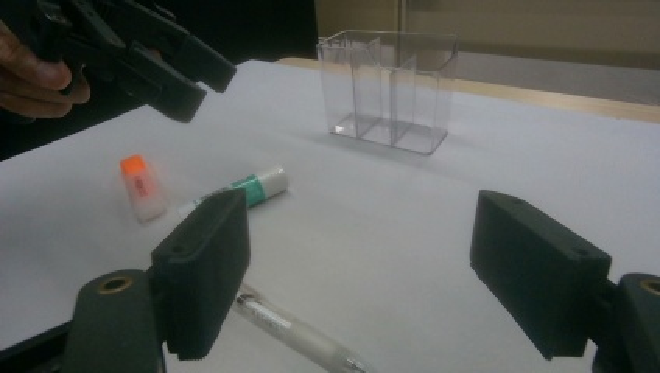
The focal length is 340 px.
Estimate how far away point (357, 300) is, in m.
0.220
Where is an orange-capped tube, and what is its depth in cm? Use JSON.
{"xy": [142, 187], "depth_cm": 33.2}
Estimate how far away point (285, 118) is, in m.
0.446
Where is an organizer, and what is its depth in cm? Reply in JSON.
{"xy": [389, 87], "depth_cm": 32.0}
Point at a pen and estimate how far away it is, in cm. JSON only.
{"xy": [298, 330], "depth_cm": 20.6}
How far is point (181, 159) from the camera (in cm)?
39.1
